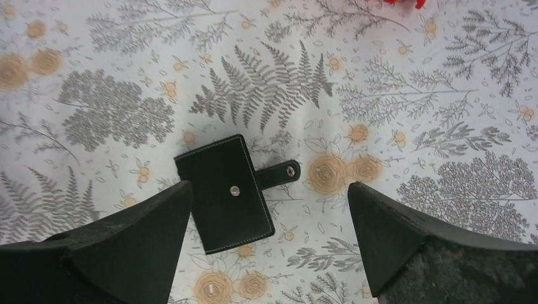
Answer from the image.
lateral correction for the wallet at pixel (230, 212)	3.9 cm left
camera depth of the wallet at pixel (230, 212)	26.5 cm
